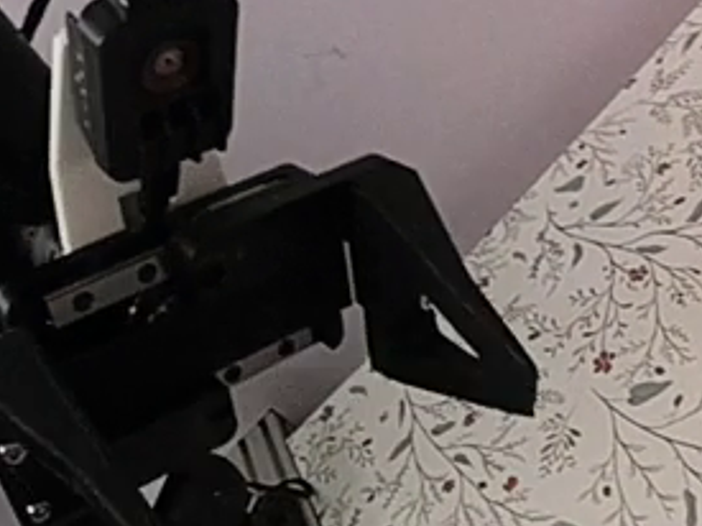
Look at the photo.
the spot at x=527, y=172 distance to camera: 833 millimetres
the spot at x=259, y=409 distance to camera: 855 millimetres
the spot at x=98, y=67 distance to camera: 182 millimetres
